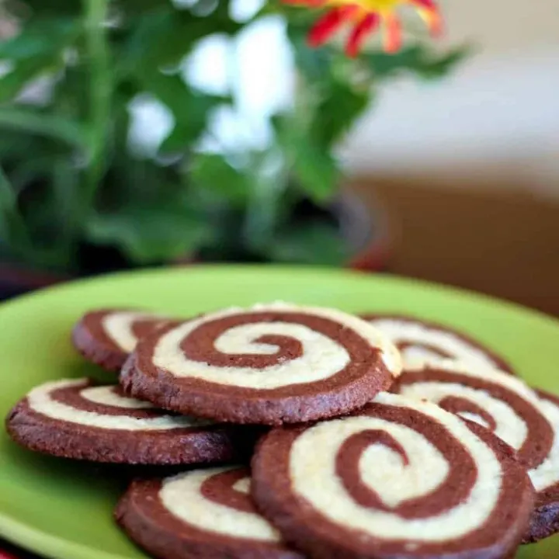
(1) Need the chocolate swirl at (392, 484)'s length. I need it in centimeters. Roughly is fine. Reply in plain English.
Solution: Somewhere around 6 centimetres.
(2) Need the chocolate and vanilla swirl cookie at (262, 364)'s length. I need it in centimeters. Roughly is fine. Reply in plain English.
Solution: Somewhere around 7 centimetres.
